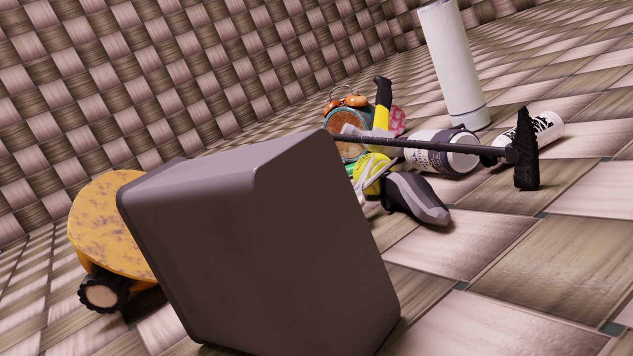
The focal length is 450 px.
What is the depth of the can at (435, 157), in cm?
67.2
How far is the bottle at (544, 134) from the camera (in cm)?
60.3
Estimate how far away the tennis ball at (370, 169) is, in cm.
69.9
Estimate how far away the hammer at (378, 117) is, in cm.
84.0
